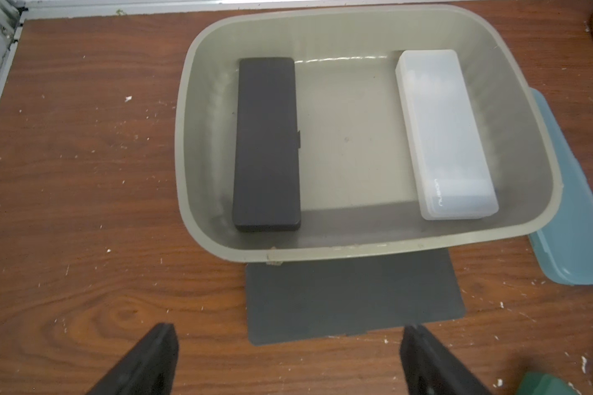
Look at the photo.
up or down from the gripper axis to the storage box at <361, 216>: Down.
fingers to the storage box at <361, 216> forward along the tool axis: 181 mm.
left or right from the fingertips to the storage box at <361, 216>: Right.
